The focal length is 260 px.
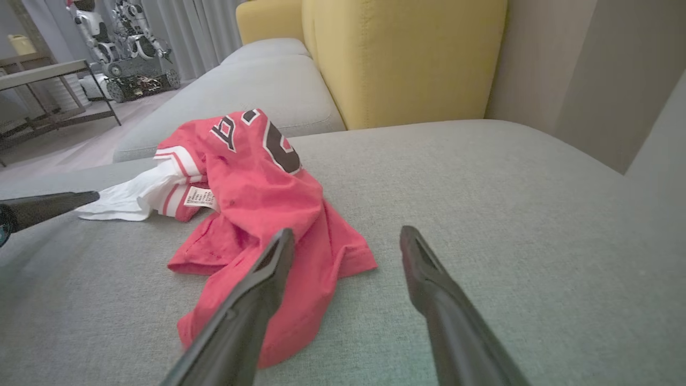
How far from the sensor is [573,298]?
17.4cm

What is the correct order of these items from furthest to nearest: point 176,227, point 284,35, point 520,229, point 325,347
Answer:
point 284,35
point 176,227
point 520,229
point 325,347

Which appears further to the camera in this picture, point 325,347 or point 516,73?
point 516,73

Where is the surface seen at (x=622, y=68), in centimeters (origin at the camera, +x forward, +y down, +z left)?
(41.0, -24.3, -46.3)

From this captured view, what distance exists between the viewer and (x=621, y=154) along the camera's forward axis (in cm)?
52.0

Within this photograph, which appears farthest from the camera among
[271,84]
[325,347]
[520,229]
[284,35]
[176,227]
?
[284,35]

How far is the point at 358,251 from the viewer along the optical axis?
0.195 metres

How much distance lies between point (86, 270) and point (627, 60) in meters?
0.771

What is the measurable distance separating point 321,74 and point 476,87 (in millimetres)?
767

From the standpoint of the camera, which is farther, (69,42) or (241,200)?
(69,42)

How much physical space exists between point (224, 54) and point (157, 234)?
146.22 inches

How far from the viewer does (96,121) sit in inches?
81.06

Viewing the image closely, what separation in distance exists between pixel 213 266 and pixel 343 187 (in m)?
0.145

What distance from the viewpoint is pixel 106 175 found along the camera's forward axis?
374 millimetres

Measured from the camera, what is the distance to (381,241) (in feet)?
0.723

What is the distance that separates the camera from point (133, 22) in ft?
8.208

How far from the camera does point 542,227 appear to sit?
0.224 m

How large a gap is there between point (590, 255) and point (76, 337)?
0.383m

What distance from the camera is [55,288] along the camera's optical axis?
0.207 meters

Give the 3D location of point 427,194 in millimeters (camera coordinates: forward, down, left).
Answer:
(265, -20, -85)

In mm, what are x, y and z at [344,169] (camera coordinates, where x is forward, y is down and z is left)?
(313, -54, -1)

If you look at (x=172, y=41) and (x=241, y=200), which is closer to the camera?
(x=241, y=200)

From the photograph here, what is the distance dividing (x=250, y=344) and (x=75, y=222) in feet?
1.097
